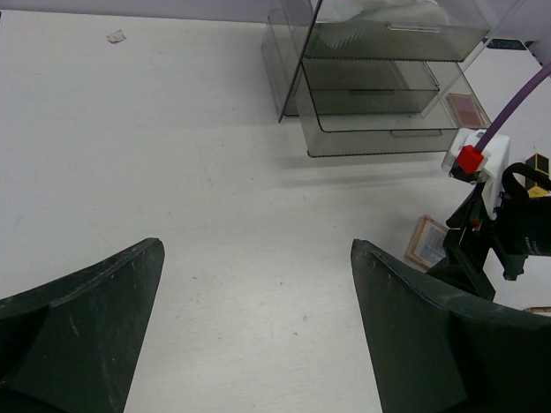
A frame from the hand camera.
Which one is deeper in the image, pixel <37, 196> or pixel <10, 18>? -> Pixel <10, 18>
Which is nearer in depth, pixel <77, 374> or pixel <281, 360>? -> Pixel <77, 374>
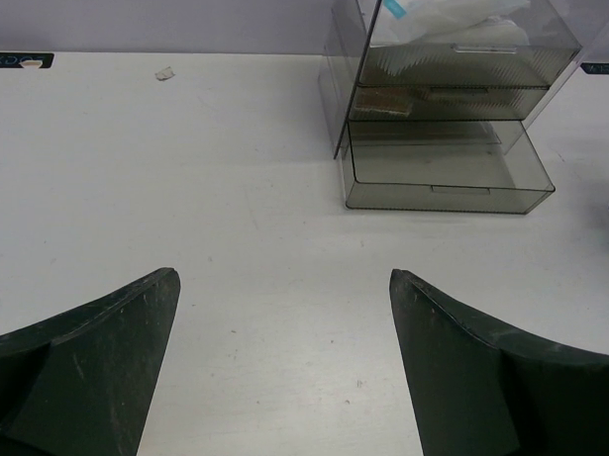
Which one is deeper in the image, pixel <591, 66> or pixel <500, 86>? -> Pixel <591, 66>
Which is nearer in depth, pixel <6, 313> or pixel <533, 47>? -> Pixel <6, 313>
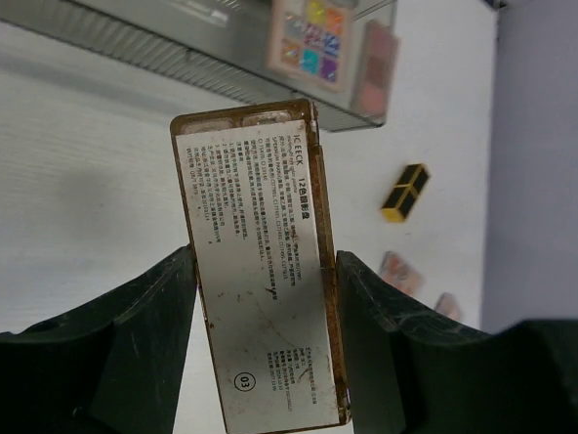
Which one is deeper in the image, pixel <531, 128> or pixel <26, 258>? -> Pixel <531, 128>
Which is nearer in depth, pixel <219, 250> or pixel <405, 34>? -> Pixel <219, 250>
